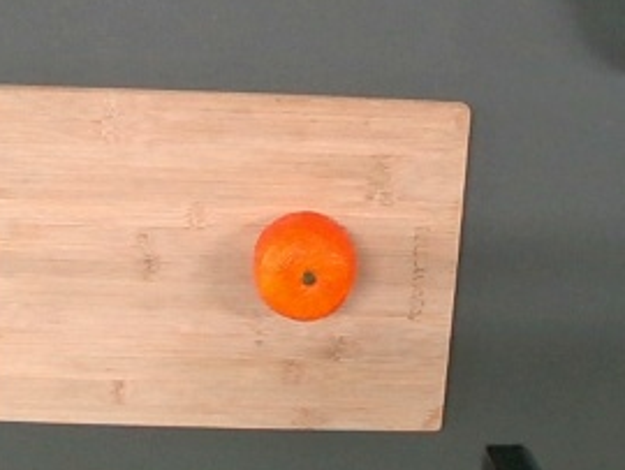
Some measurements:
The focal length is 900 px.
Query: Say the depth of the spot at (200, 79). Give it in centimeters.
Result: 59.2 cm.
Query: How far is the spot at (15, 165) from where the picture was taken? Give it in centimeters.
Result: 58.8 cm.
Query: Distance of the spot at (151, 304) from camera < 200 cm?
Result: Yes.
